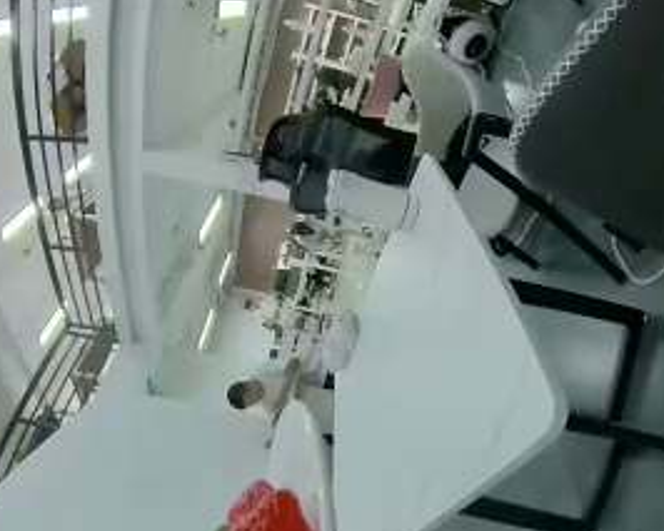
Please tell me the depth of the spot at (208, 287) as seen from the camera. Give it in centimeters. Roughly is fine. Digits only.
751
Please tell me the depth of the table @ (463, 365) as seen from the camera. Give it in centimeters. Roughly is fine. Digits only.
46
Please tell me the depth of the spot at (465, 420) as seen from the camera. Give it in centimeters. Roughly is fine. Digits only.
41
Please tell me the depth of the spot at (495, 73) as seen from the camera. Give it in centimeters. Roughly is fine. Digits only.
255
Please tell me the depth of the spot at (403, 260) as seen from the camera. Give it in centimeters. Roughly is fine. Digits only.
84
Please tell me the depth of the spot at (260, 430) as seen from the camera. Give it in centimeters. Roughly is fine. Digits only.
248
